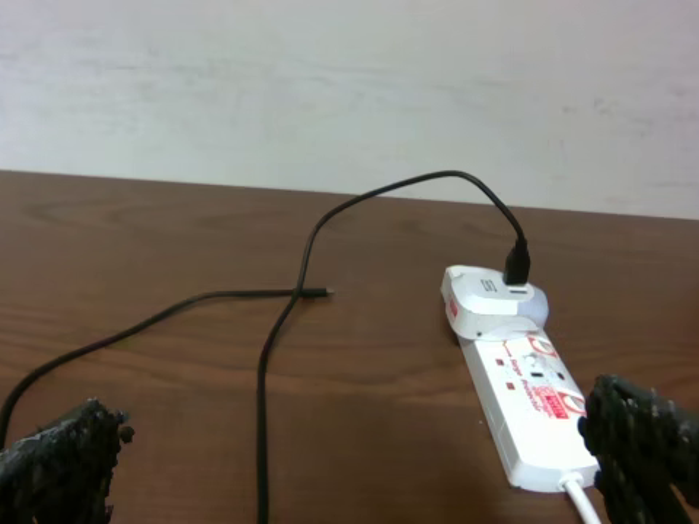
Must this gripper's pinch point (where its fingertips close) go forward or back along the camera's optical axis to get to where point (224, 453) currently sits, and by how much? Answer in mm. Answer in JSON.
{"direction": "forward", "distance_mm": 178}

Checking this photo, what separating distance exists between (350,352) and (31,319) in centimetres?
24.9

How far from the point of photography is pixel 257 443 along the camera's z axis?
0.922 ft

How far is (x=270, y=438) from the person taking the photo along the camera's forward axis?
284 millimetres

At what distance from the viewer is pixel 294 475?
265mm

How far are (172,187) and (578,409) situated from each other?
50.4 cm

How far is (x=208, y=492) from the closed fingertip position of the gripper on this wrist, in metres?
0.20

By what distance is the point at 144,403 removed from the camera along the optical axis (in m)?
0.30

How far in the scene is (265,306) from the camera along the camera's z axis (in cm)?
39.6

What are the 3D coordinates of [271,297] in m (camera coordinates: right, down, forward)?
(-0.068, 0.031, 0.407)

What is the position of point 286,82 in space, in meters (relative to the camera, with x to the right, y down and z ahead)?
(-0.074, -0.209, 0.545)

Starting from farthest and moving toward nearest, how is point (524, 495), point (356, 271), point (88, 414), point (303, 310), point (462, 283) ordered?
point (356, 271) > point (303, 310) > point (462, 283) > point (524, 495) > point (88, 414)

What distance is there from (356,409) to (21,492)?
25.4cm

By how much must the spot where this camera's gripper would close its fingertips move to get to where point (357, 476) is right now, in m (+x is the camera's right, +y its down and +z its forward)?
(0.008, 0.087, 0.173)

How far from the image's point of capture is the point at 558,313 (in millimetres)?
419

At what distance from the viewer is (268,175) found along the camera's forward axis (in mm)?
601

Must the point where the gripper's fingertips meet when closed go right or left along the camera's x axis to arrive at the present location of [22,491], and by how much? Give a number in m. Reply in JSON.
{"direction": "left", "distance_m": 0.046}

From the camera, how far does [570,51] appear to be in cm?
52.8

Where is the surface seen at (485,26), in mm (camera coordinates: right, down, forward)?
(148, -257, 517)

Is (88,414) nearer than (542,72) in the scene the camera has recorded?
Yes

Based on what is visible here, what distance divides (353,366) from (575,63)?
1.425 feet

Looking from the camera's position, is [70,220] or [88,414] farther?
[70,220]

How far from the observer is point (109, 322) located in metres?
0.36

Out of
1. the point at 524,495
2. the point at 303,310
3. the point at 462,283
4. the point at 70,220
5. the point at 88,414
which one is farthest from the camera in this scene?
the point at 70,220

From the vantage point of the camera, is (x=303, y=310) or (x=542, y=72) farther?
(x=542, y=72)

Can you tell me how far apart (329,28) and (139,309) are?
1.181ft

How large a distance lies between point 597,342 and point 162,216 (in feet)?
1.46
